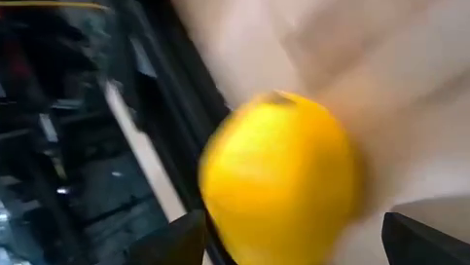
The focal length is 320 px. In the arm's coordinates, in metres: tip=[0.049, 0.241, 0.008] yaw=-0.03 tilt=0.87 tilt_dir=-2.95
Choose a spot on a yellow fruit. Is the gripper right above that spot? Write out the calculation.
Yellow fruit: pixel (280, 170)
Going straight down, the gripper lands at: (301, 227)
Error right in the image ≈ -0.001 m
Error up in the image ≈ 0.026 m
Image right, in the arm's axes = (cos(yaw), sin(yaw)) = (cos(-0.03), sin(-0.03)) = (1.000, -0.030)
Image up, in the arm's axes = (-sin(yaw), cos(yaw)) = (0.030, 1.000)
Move = error right · image right + error up · image up = -0.001 · (1.000, -0.030) + 0.026 · (0.030, 1.000) = (0.000, 0.026) m
Target = tip + move = (0.049, 0.241) + (0.000, 0.026) = (0.049, 0.267) m
Length of the move = √(0.000² + 0.026²) = 0.026 m
Lined up (within 0.02 m)? 0.026 ≥ 0.02, so no
